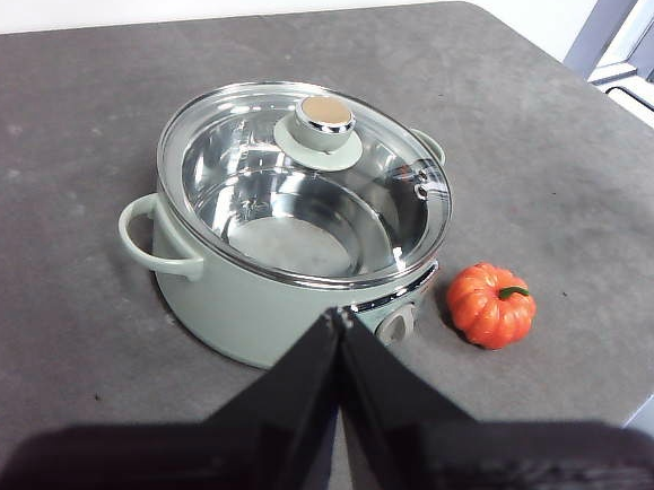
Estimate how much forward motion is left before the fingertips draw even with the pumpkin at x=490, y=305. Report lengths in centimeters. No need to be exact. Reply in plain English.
Counting only the direction the gripper points, the pumpkin at x=490, y=305 is ahead of the jaw tips by 30 centimeters.
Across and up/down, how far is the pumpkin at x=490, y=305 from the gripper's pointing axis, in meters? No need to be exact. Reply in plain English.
In the gripper frame, pointing the fingers straight at the pumpkin at x=490, y=305 calls for a shift of 0.14 meters to the right and 0.17 meters down.
